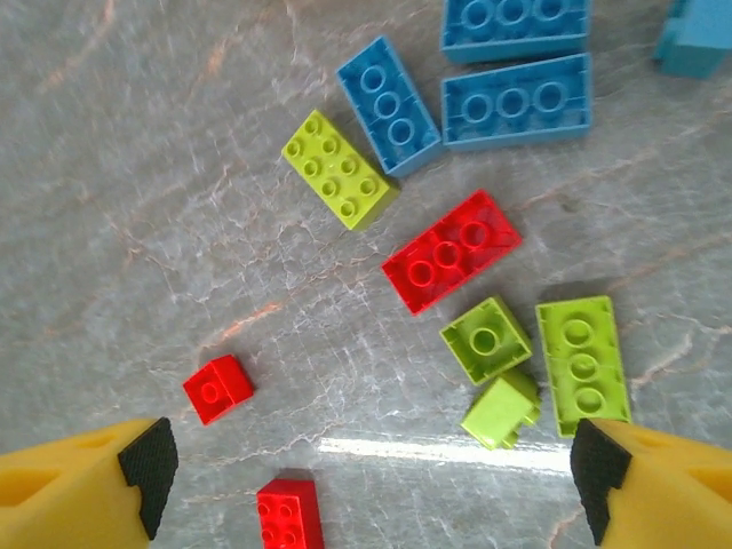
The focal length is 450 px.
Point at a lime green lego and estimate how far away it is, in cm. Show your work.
Pixel: (349, 185)
Opposite edges: (296, 133), (377, 214)
Size in pixels = √((377 - 296)² + (214 - 133)²) = 115 px
Actual size ≈ 6.5 cm
Distance from the camera = focal length · actual size / size in pixels = 450 · 6.5 / 115 = 25.4 cm
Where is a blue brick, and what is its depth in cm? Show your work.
Pixel: (405, 137)
Opposite edges: (359, 54), (420, 166)
Size in pixels = √((420 - 359)² + (166 - 54)²) = 128 px
Actual size ≈ 6.6 cm
Distance from the camera = focal length · actual size / size in pixels = 450 · 6.6 / 128 = 23.2 cm
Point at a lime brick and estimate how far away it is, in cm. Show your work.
Pixel: (486, 340)
Opposite edges: (468, 311), (506, 368)
Size in pixels = √((506 - 468)² + (368 - 311)²) = 69 px
Actual size ≈ 3.2 cm
Distance from the camera = focal length · actual size / size in pixels = 450 · 3.2 / 69 = 20.9 cm
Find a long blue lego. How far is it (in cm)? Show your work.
Pixel: (482, 29)
Opposite edges: (442, 32), (588, 32)
Size in pixels = 588 - 442 = 146 px
Actual size ≈ 6.4 cm
Distance from the camera = focal length · actual size / size in pixels = 450 · 6.4 / 146 = 19.7 cm
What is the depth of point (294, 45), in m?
0.270
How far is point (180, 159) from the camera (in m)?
0.310
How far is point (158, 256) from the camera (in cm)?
32.3
